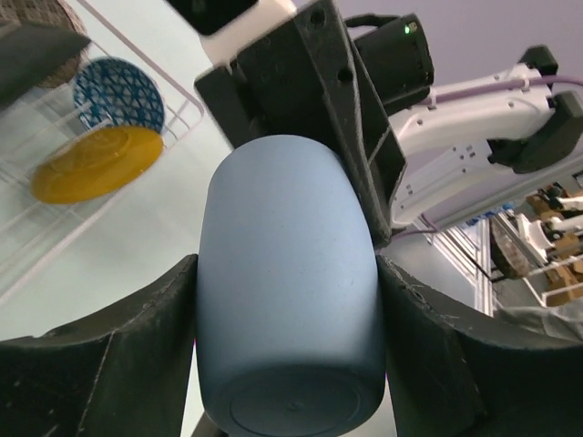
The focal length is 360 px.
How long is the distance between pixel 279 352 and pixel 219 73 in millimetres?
161

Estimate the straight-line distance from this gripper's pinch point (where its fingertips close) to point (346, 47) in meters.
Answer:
0.11

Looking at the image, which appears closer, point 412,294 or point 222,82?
point 412,294

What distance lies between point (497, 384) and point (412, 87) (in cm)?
26.1

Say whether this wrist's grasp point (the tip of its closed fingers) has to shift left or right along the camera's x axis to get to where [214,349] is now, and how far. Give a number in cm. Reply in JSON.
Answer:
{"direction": "left", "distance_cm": 2.1}

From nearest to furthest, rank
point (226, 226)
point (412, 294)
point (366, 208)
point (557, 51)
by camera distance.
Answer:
1. point (412, 294)
2. point (226, 226)
3. point (366, 208)
4. point (557, 51)

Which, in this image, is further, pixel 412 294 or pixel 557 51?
pixel 557 51

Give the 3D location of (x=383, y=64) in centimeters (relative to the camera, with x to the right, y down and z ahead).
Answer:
(6.6, -11.6, 26.1)

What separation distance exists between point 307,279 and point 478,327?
4.7 centimetres

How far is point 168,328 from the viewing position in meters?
0.11

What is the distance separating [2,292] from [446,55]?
80.5cm

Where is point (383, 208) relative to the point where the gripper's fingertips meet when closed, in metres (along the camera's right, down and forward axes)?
(0.044, -0.024, 0.020)

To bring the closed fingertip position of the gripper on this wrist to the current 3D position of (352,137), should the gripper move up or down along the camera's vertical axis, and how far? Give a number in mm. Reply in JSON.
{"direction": "up", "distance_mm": 56}

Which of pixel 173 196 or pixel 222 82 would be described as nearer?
pixel 222 82

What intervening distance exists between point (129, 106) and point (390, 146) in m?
0.38

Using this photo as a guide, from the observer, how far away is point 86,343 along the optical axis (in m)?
0.07

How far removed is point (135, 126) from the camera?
1.416 ft

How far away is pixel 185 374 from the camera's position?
0.12m

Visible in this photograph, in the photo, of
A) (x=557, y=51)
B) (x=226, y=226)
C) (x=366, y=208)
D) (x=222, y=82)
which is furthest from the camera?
(x=557, y=51)

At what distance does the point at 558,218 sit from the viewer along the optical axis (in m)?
1.30

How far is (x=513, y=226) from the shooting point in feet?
4.29

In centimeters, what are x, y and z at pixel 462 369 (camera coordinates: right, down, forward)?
(3.3, 2.9, 6.9)

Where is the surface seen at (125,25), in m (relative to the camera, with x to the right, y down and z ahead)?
(-0.297, -0.342, 0.616)

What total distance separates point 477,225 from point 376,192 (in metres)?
1.15

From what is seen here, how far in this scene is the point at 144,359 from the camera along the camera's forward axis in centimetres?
8.9

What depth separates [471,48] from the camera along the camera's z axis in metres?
0.69

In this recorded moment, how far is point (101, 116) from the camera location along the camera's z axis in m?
0.47
